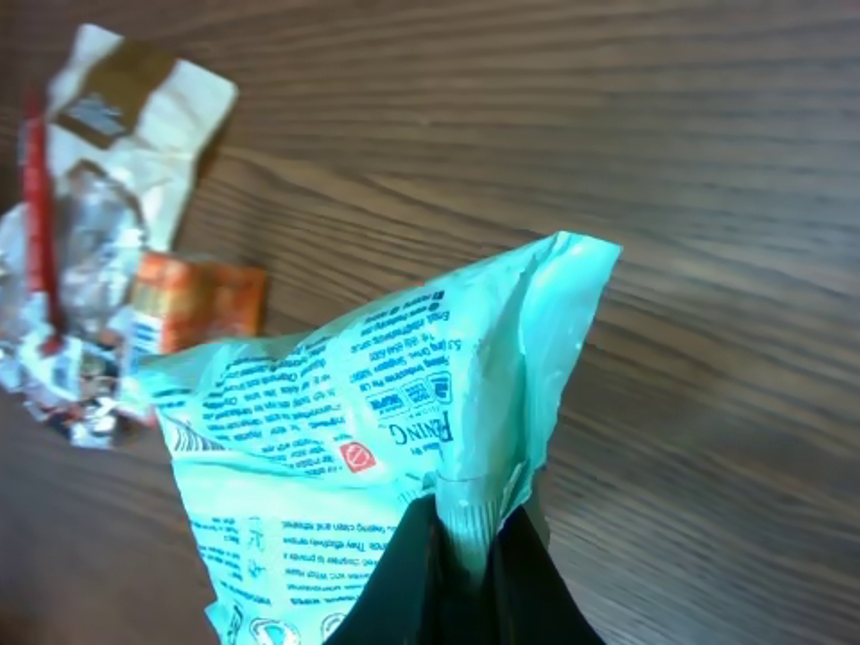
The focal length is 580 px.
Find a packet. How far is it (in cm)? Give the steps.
Pixel: (38, 321)
Opposite edges: (20, 391), (161, 51)
Span in the image = √((161 − 20)² + (391 − 51)²) = 368 px
True span ≈ 21.7 cm
Distance = focal length × true span ÷ span in the image = 580 × 21.7 ÷ 368 = 34.2 cm
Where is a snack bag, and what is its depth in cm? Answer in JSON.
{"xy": [380, 411], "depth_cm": 10.3}
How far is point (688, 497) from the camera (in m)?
0.197
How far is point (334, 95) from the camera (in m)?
0.270
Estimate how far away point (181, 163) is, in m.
0.297
